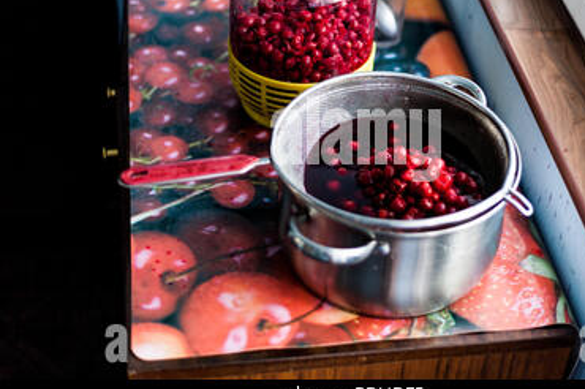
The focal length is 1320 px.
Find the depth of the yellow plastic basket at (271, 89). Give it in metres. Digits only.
1.305
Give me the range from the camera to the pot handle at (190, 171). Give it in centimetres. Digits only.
118.0
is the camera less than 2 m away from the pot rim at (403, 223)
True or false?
true
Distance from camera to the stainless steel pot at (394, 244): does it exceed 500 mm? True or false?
true
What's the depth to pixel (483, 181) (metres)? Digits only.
1.210
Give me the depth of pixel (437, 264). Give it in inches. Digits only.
43.8
